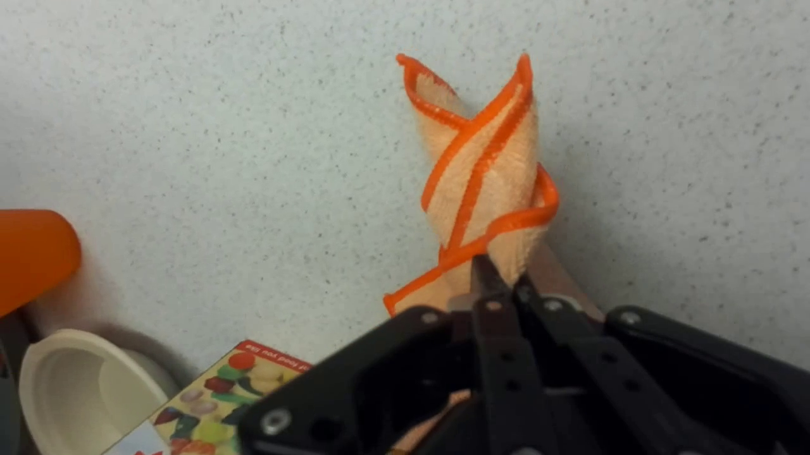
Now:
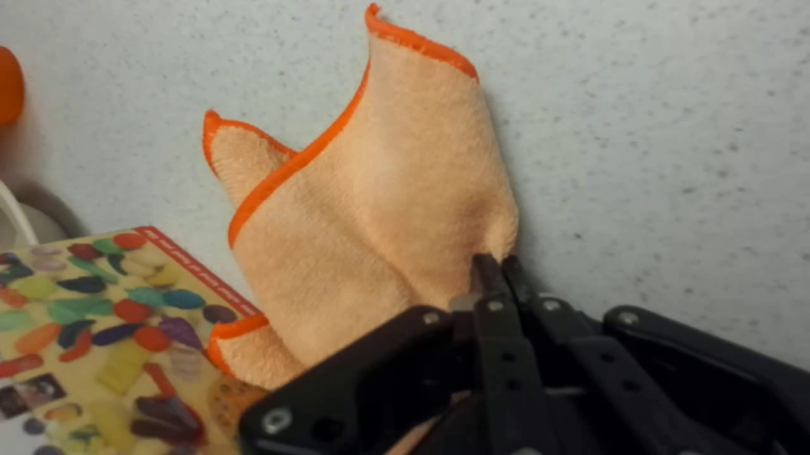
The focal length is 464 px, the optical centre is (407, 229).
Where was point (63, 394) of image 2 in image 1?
out of view
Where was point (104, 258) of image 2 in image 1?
[236, 385]
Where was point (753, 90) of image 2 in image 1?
[737, 164]
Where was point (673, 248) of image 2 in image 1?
[704, 278]
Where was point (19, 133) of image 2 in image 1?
[83, 283]
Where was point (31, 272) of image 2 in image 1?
[197, 419]
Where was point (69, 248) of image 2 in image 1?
[206, 385]
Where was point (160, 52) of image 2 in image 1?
[224, 195]
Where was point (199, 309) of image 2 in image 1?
hidden
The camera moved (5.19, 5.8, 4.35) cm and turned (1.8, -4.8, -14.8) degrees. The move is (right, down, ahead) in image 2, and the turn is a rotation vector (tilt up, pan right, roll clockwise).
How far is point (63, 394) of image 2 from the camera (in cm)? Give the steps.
Match in image 1: out of view, so can't triangulate
Estimated depth: about 15.5 cm
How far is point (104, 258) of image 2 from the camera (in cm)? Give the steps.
Match in image 1: (236, 385)
Lens distortion: small
Without the rotation = (236, 385) rotated by (-1.8, 4.8, 14.8) degrees = (242, 353)
Disparity in x = 242 - 104 = 138 px
Pixels from centre = 242 - 407 = -165 px
Depth = (focal length * move right - pixels from centre * move ahead) / disparity = (464 * 5.19 - (-165) * 4.35) / 138 = (2408.16 - (-717.75)) / 138 = 3125.91 / 138 = 22.7 cm
